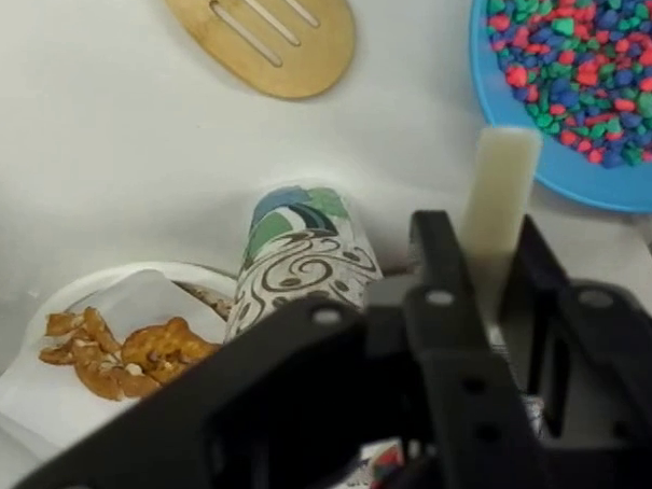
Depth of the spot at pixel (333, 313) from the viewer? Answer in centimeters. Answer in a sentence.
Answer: Looking through the camera, the spot at pixel (333, 313) is about 12.1 centimeters away.
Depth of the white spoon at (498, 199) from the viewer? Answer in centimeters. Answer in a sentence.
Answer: Looking through the camera, the white spoon at (498, 199) is about 14.7 centimeters away.
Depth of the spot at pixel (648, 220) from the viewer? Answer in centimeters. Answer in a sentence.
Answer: Looking through the camera, the spot at pixel (648, 220) is about 37.5 centimeters away.
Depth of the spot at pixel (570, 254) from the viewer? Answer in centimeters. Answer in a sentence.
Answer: Looking through the camera, the spot at pixel (570, 254) is about 43.0 centimeters away.
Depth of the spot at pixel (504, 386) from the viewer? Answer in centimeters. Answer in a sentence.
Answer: Looking through the camera, the spot at pixel (504, 386) is about 9.9 centimeters away.
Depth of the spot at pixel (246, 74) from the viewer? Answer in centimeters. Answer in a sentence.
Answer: Looking through the camera, the spot at pixel (246, 74) is about 34.6 centimeters away.
